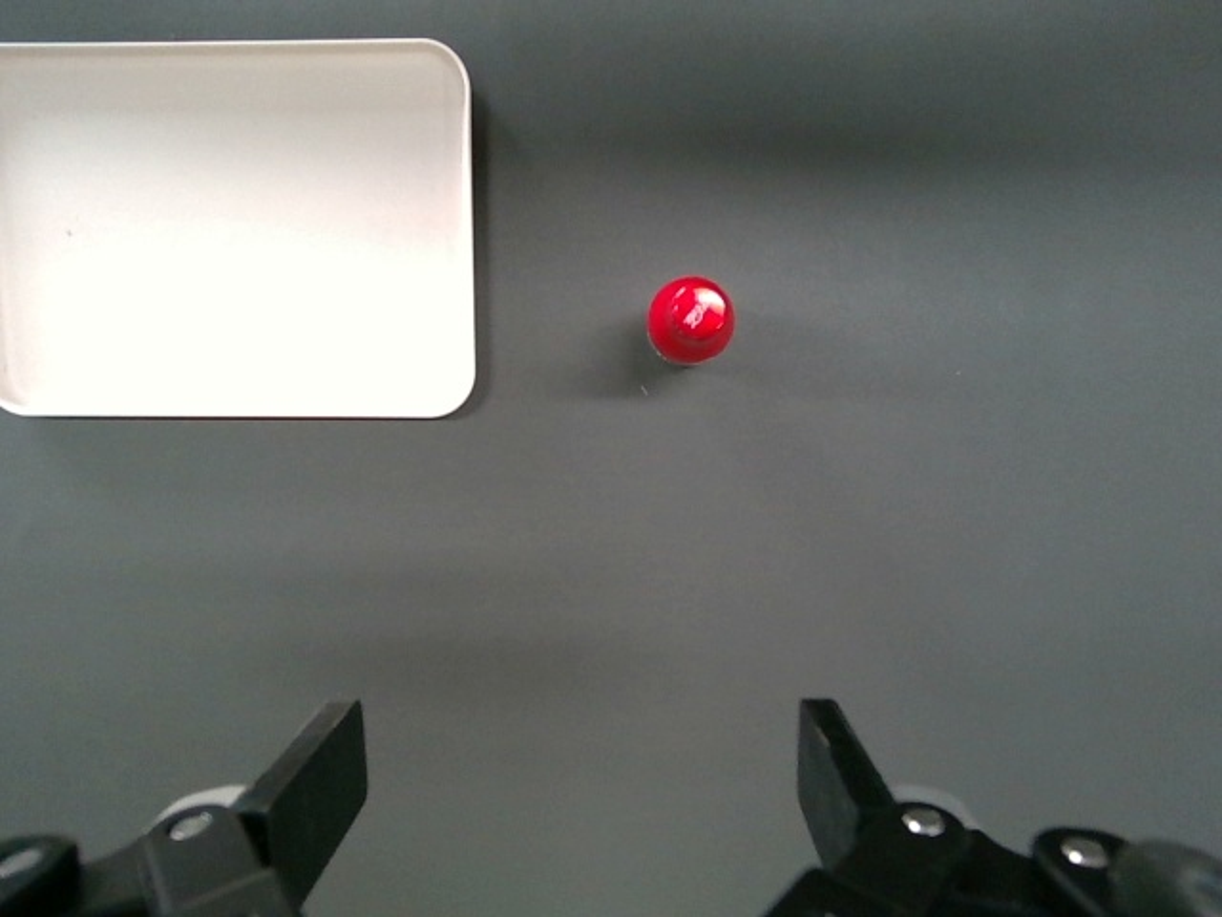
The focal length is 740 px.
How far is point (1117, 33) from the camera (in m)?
0.511
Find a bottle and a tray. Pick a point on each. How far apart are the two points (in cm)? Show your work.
Bottle: pixel (688, 321), depth ~ 41.3 cm
Tray: pixel (230, 232), depth ~ 52.9 cm
Gap across the image ~ 33.2 cm
Depth gap = 52.9 - 41.3 = 11.6 cm
Distance = sqrt(gap across the image**2 + depth gap**2) = sqrt(33.2**2 + 11.6**2) = 35.2 cm
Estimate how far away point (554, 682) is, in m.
0.562
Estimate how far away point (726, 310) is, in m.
0.415
